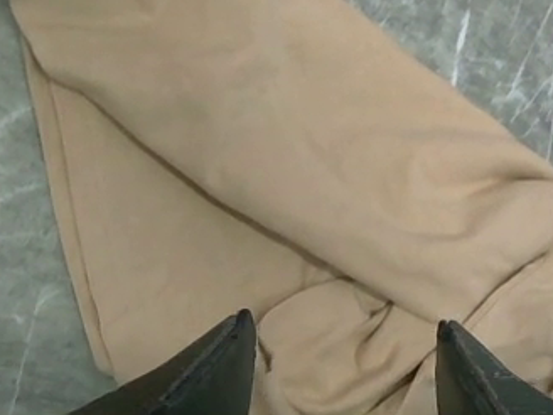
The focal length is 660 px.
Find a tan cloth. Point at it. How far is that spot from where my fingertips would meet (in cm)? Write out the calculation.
Where the fingertips would meet: pixel (343, 332), depth: about 14.9 cm
Tan cloth: pixel (250, 149), depth: about 36.5 cm
Ahead = object depth - fingertip depth = 36.5 - 14.9 = 21.6 cm
Right of the fingertips: about -6.0 cm
Down from the fingertips: about -7.6 cm
Straight-line distance = sqrt(ahead^2 + right^2 + down^2) = sqrt(21.6^2 + (-6.0)^2 + (-7.6)^2) = 23.7 cm
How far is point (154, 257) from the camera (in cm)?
33.6
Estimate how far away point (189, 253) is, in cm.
34.7
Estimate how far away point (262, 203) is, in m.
0.367
